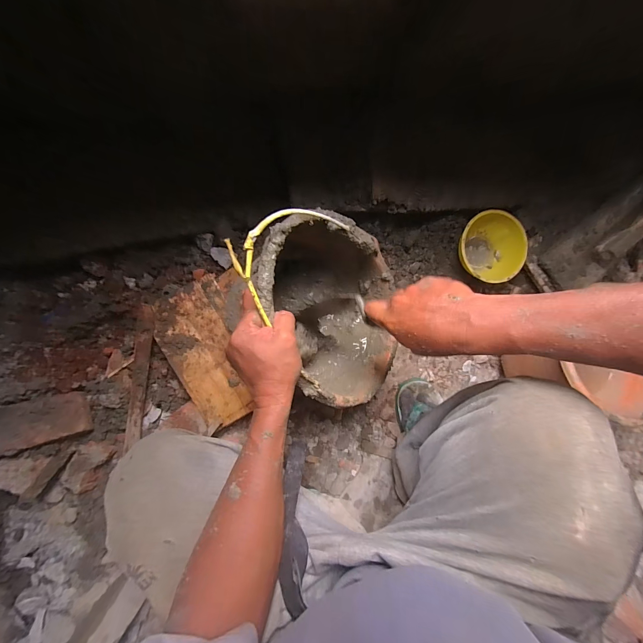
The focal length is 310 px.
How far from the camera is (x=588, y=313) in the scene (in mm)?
235

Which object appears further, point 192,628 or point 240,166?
point 240,166

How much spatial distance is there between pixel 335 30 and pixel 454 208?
1.159ft

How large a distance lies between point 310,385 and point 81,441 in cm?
47.7

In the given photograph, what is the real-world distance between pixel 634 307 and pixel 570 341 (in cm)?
4.3

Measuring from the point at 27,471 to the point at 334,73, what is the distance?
0.80m

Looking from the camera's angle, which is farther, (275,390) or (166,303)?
(166,303)

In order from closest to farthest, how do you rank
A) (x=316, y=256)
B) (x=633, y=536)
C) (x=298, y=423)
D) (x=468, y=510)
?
(x=633, y=536) < (x=468, y=510) < (x=316, y=256) < (x=298, y=423)

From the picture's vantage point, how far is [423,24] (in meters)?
0.46

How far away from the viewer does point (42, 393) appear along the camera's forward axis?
1.767 ft

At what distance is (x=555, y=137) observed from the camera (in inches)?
25.39

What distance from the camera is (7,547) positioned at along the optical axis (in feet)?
1.78

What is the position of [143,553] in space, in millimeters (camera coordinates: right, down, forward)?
(-180, 234, 316)

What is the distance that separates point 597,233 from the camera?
64.9 cm

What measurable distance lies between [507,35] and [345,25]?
0.29 meters

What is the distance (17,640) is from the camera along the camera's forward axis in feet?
1.87

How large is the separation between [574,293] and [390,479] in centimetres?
52.3

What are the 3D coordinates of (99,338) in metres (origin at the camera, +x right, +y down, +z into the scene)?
(-0.409, 0.031, 0.575)

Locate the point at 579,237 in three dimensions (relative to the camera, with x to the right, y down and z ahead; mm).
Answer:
(538, -175, 652)

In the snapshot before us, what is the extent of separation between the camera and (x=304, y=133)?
1.692 feet

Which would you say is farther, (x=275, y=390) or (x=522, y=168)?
(x=522, y=168)

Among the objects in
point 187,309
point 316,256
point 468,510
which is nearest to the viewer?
point 468,510

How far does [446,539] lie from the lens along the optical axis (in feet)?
1.02
